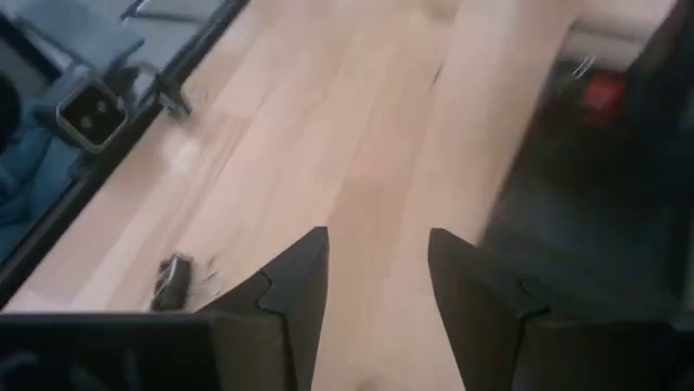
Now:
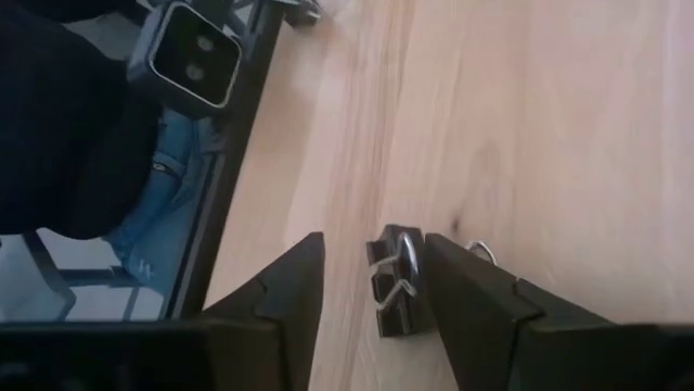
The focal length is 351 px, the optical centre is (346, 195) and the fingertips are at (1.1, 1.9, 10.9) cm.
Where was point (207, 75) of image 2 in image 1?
[95, 126]
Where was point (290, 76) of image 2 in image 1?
[157, 143]
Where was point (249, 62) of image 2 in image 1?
[131, 126]
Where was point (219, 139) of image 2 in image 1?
[85, 168]
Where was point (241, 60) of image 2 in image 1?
[125, 122]
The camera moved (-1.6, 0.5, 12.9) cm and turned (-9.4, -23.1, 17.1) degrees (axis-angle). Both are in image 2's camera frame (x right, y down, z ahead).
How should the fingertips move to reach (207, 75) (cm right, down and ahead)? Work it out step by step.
In image 1: (95, 126)
Lens distortion: small
Corrected for the turn = (95, 126) rotated by (9.4, 23.1, -17.1) degrees = (248, 130)
Parallax in y = 130 - 75 = 55 px
Pixels from centre = 130 - 195 = -65 px
Depth = (focal length · move down - pixels from centre · move ahead) / parallax = (351 · 0.5 - (-65) · 12.9) / 55 = (175.5 - (-838.5)) / 55 = 1014 / 55 = 18.4 cm
Right of the camera = (x - centre x) · depth / focal length = (207 - 346) · 18.4 / 351 = -7.3 cm
Down from the camera = (y - centre y) · depth / focal length = (75 - 195) · 18.4 / 351 = -6.3 cm
From the fingertips = (right, down, depth) - fingertips = (-7.3, -6.3, 18.4) - (1.1, 1.9, 10.9) = (-8.4, -8.2, 7.5) cm
Is that point where the fingertips would close? no
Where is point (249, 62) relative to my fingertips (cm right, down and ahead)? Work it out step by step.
In image 1: (131, 126)
Lens distortion: small
Corrected for the turn = (131, 126) rotated by (9.4, 23.1, -17.1) degrees = (272, 119)
Parallax in y = 119 - 62 = 57 px
Pixels from centre = 119 - 195 = -76 px
Depth = (focal length · move down - pixels from centre · move ahead) / parallax = (351 · 0.5 - (-76) · 12.9) / 57 = (175.5 - (-980.4)) / 57 = 1155.9 / 57 = 20.3 cm
Right of the camera = (x - centre x) · depth / focal length = (249 - 346) · 20.3 / 351 = -5.6 cm
Down from the camera = (y - centre y) · depth / focal length = (62 - 195) · 20.3 / 351 = -7.7 cm
From the fingertips = (right, down, depth) - fingertips = (-5.6, -7.7, 20.3) - (1.1, 1.9, 10.9) = (-6.7, -9.6, 9.4) cm
Is that point where the fingertips would close? no
